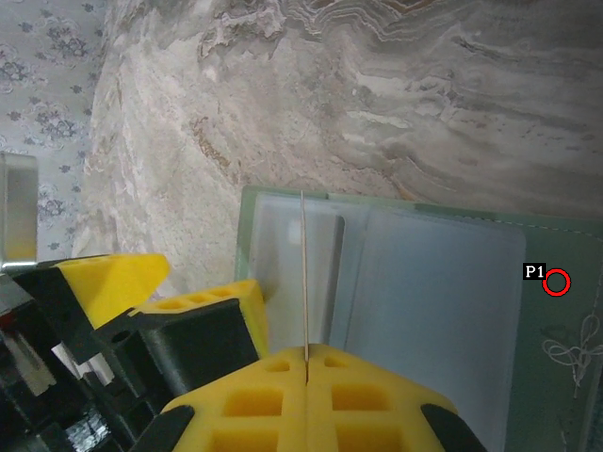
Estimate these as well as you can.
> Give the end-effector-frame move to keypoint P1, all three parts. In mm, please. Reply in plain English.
The end effector reaches keypoint P1 with its fingertips after moving 70 mm to the right, 14 mm up and 16 mm forward.
